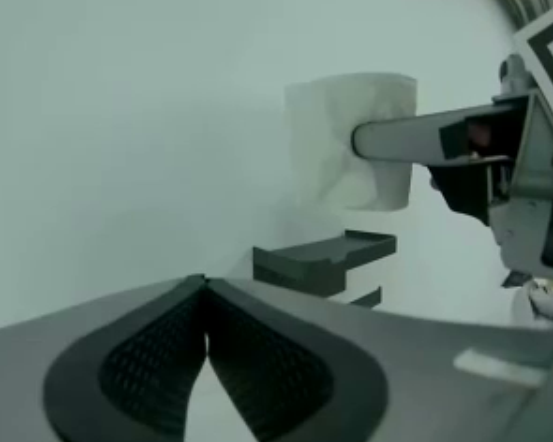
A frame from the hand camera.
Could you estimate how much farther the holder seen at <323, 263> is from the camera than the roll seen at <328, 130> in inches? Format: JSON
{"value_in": 4}
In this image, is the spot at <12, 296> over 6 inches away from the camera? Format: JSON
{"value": true}
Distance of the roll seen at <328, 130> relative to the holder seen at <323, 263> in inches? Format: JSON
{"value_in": 6}
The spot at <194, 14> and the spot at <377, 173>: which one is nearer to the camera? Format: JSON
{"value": "spot at <377, 173>"}
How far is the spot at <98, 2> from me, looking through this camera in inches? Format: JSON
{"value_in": 8}
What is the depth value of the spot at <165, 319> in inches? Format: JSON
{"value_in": 3}
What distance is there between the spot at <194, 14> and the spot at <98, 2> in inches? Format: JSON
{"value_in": 5}
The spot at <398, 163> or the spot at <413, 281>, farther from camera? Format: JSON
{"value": "spot at <413, 281>"}
